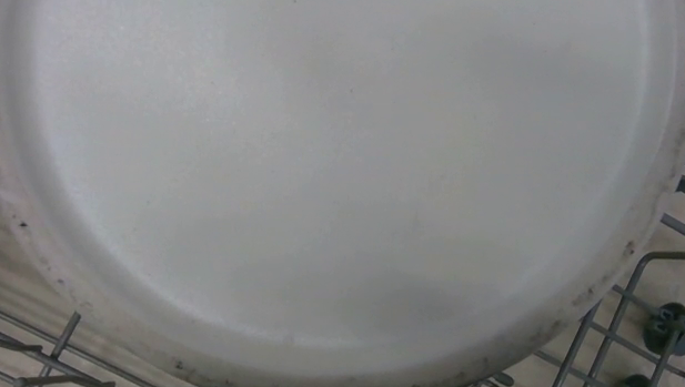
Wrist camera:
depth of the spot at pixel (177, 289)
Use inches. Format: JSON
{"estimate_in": 3.1}
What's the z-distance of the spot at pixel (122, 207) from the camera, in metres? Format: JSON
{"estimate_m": 0.081}
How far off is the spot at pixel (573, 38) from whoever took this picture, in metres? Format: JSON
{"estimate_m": 0.076}
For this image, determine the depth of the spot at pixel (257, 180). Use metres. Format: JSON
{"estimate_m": 0.079}
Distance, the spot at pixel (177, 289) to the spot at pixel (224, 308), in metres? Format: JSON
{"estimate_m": 0.008}
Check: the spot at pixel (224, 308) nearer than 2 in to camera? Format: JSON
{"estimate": false}
